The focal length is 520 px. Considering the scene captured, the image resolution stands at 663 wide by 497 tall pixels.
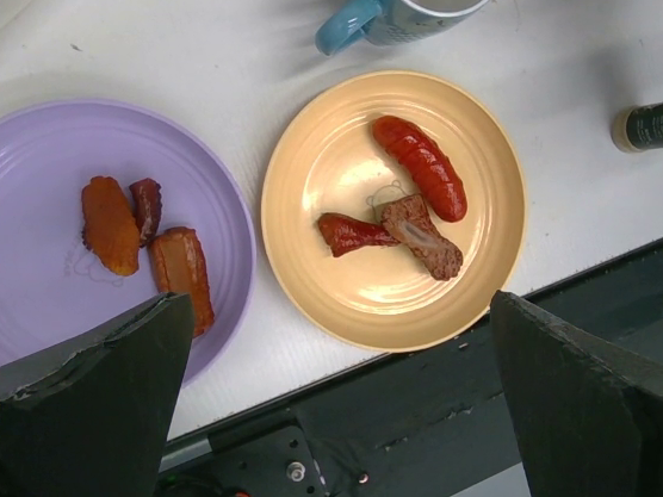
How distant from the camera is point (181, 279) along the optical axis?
1.129 feet

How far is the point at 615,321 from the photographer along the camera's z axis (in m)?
0.45

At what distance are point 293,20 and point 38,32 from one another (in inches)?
6.51

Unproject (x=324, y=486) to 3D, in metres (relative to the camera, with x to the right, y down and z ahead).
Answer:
(-0.005, 0.184, 0.400)

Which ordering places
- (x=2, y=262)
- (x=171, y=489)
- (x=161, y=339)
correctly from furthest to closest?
1. (x=171, y=489)
2. (x=2, y=262)
3. (x=161, y=339)

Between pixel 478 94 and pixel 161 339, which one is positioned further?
pixel 478 94

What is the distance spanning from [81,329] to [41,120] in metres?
0.14

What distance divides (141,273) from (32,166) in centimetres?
9.4

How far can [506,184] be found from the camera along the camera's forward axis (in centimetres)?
38.9

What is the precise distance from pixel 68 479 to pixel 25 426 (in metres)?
0.02

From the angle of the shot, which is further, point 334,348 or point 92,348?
point 334,348

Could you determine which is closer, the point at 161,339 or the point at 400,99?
the point at 161,339

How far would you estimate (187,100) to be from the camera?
353mm

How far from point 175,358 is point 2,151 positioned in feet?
0.84

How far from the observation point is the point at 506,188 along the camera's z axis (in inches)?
15.36

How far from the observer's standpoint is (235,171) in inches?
14.32

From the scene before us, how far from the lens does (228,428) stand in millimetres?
385

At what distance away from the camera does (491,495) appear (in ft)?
1.44

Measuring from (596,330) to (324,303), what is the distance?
0.818 ft

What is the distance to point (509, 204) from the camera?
0.39 m

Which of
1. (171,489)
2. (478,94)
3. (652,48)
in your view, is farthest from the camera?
(652,48)

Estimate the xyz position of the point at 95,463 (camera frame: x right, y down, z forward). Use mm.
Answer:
(-43, 39, 95)

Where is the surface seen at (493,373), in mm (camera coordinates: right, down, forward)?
(134, 104, 425)
